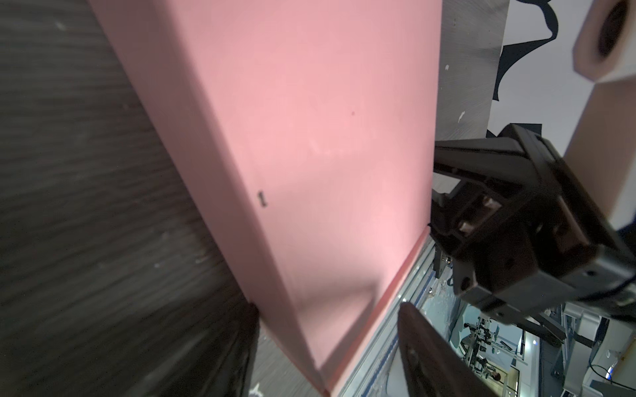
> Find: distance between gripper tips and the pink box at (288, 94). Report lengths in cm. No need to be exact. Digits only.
8
